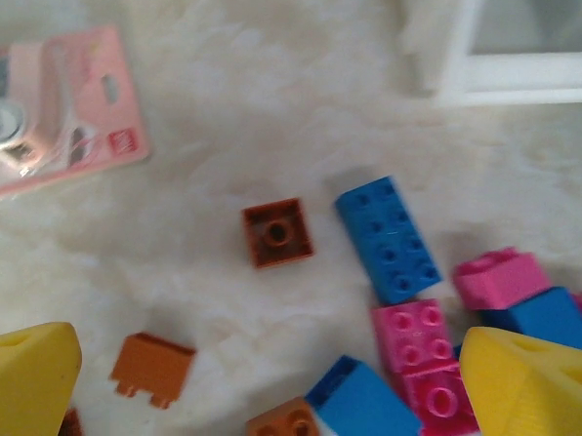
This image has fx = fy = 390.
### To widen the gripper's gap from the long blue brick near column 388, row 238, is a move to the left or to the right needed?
left

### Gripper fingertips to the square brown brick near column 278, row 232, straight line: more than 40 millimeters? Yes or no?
yes

